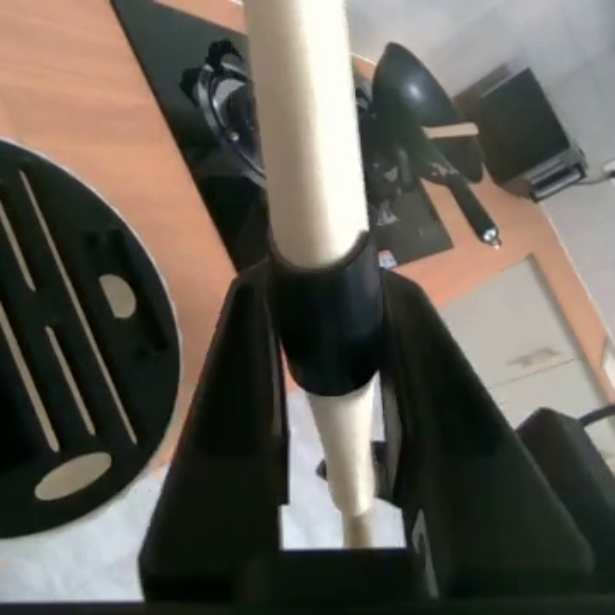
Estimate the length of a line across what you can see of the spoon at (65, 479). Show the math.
Real size ~ 2.5 cm
Opposite edges: (35, 495), (110, 457)
Size in the image = sqrt((110 - 35)**2 + (495 - 457)**2) = 84 px
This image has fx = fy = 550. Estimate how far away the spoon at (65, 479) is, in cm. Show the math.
Depth = focal length * real size / size in the image = 550 * 2.5 / 84 = 16.4 cm
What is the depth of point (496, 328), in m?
1.84
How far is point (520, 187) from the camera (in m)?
1.66
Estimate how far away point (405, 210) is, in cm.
95.7
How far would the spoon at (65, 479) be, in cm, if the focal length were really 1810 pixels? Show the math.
Depth = focal length * real size / size in the image = 1810 * 2.5 / 84 = 53.9 cm
